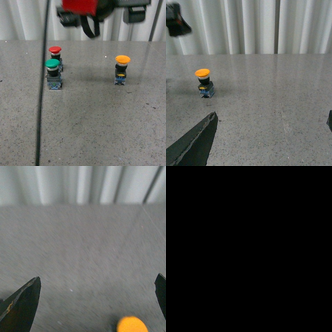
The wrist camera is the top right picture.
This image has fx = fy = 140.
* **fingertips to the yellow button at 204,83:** 30.7 cm.
